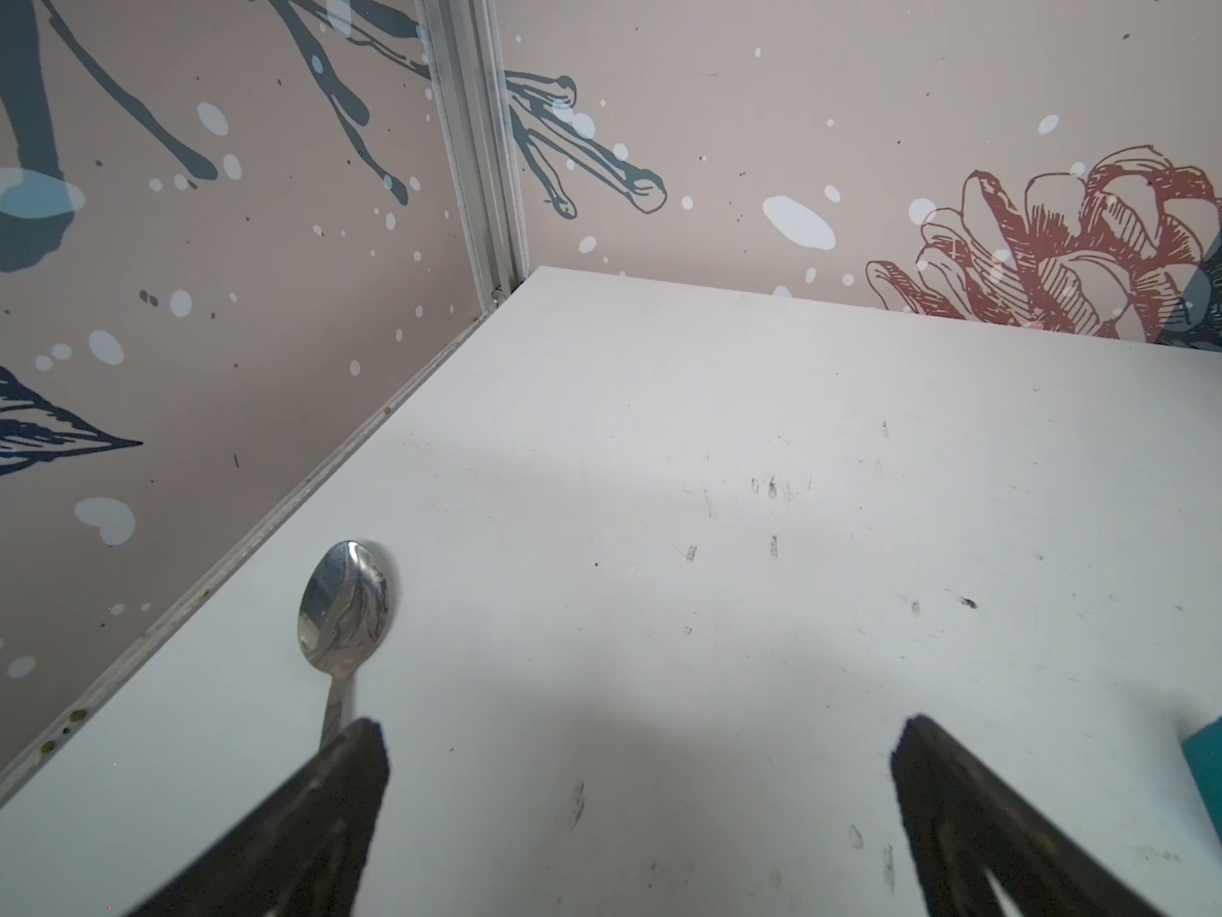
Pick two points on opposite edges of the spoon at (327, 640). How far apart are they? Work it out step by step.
Actual span ~ 3.0 cm
Edges: (297, 627), (368, 657)
Span in the image = sqrt((368 - 297)**2 + (657 - 627)**2) = 77 px
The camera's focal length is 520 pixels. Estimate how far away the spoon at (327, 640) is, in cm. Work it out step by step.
Distance = focal length * actual span / span in the image = 520 * 3.0 / 77 = 20.3 cm
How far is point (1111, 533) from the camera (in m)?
0.251
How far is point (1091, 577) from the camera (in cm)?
23.3
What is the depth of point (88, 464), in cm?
23.5
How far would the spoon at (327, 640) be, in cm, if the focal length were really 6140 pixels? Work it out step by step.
Distance = focal length * actual span / span in the image = 6140 * 3.0 / 77 = 239.2 cm
